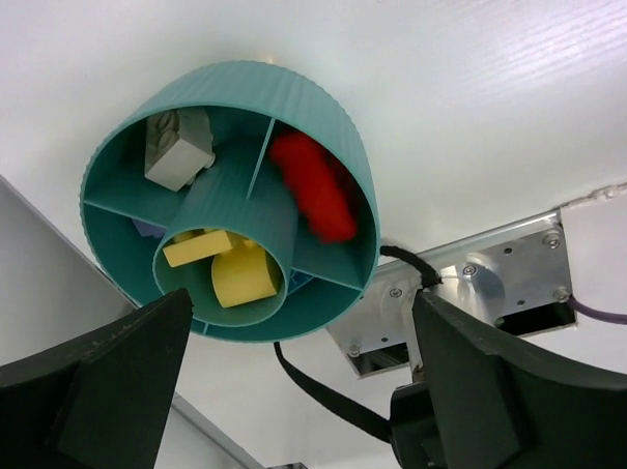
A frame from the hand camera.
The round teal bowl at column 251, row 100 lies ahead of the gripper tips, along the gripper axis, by 68 millimetres.
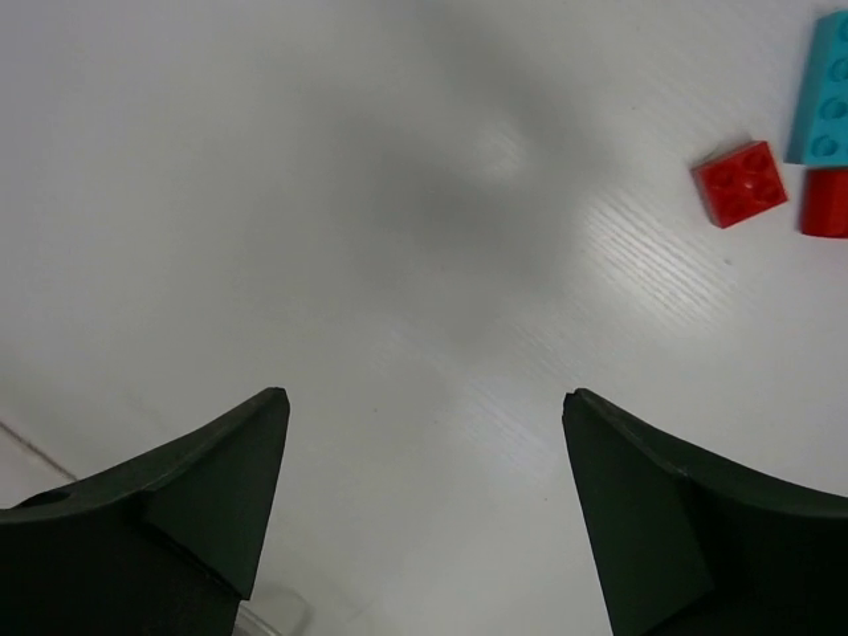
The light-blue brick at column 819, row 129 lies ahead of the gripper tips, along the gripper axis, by 140 millimetres.
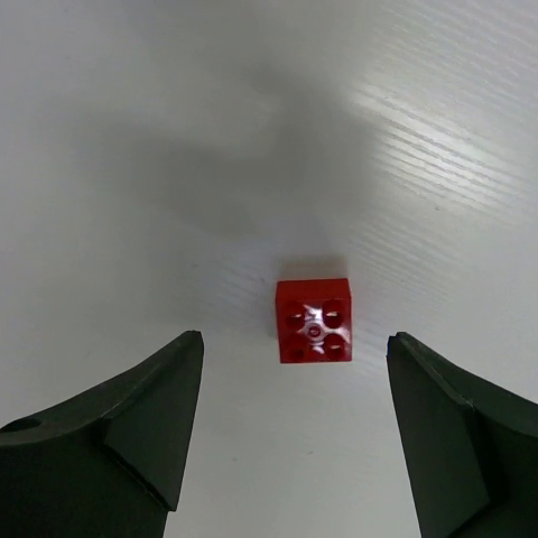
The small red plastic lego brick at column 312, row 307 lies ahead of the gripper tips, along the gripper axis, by 26 millimetres.
